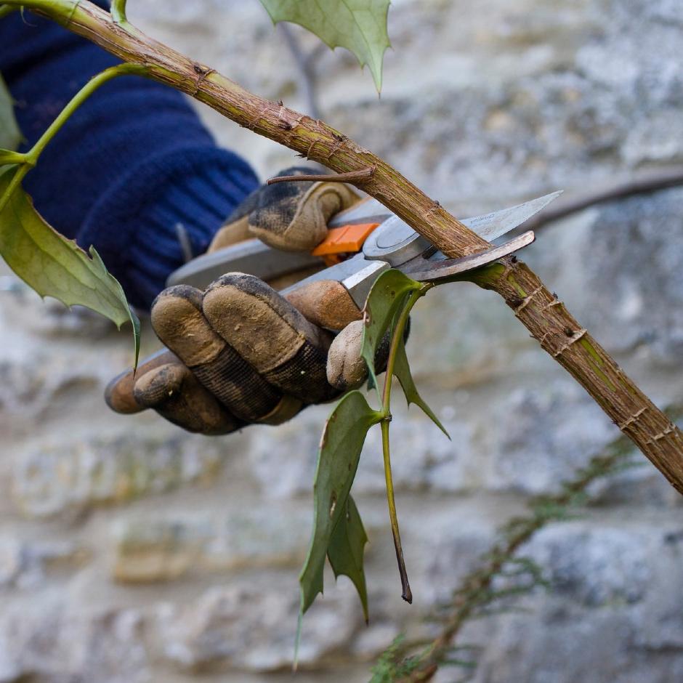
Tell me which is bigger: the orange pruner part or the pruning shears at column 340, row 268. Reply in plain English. The bigger of the two, the orange pruner part or the pruning shears at column 340, row 268, is the pruning shears.
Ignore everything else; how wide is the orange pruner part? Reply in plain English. The real-world width of the orange pruner part is close to 1.3 cm.
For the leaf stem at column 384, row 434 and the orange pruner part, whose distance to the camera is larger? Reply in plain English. Of the leaf stem at column 384, row 434 and the orange pruner part, the more remote from the camera is the orange pruner part.
